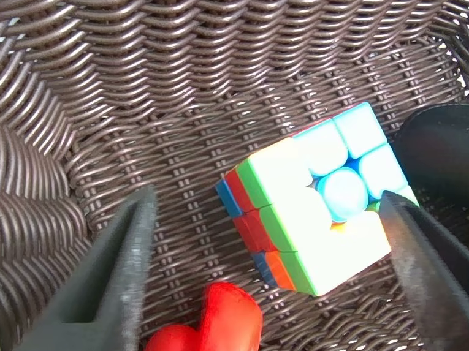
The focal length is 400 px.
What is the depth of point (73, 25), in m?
0.13
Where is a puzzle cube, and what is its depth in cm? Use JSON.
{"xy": [303, 189], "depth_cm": 14.4}
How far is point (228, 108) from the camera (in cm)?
20.7
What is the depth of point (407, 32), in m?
0.23
